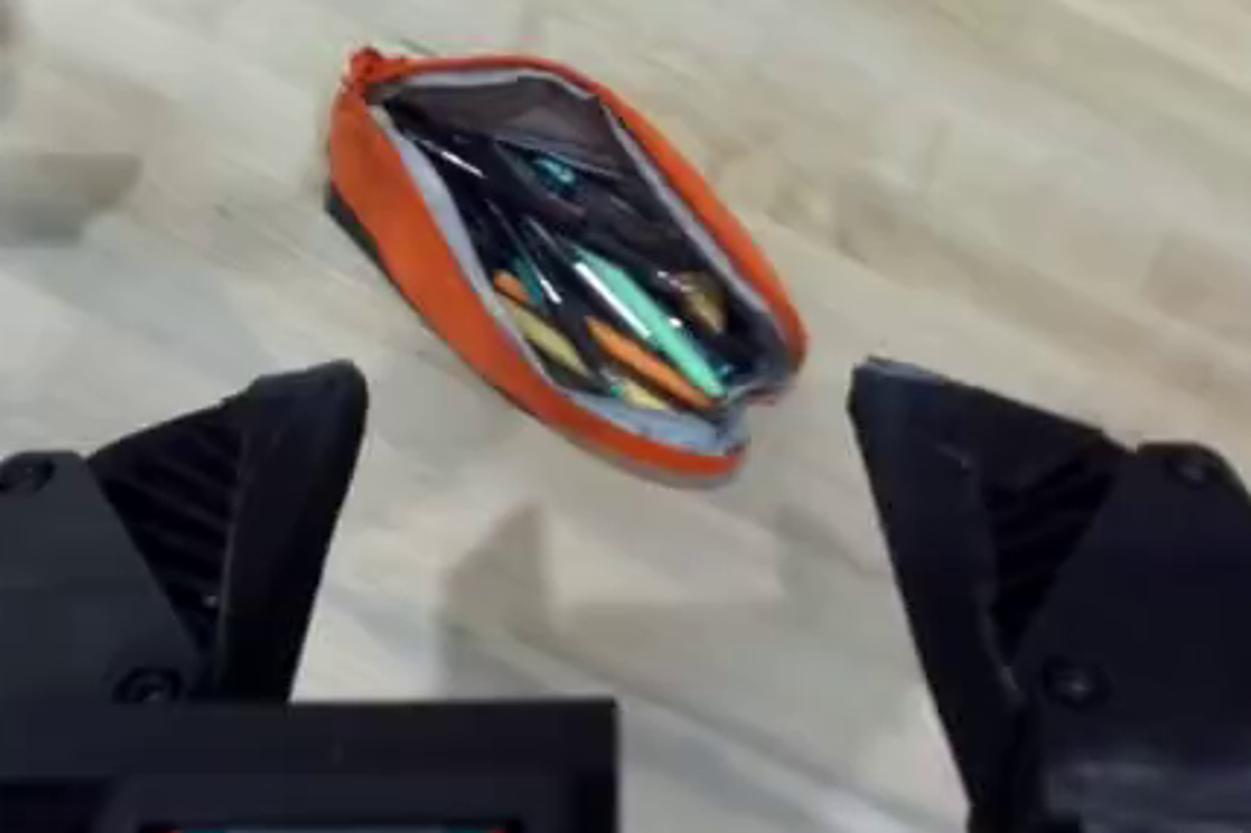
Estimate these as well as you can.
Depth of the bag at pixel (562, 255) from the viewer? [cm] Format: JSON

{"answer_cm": 45.7}

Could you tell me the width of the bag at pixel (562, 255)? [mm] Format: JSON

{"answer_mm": 126}

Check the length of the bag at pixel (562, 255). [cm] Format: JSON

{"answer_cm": 22.1}

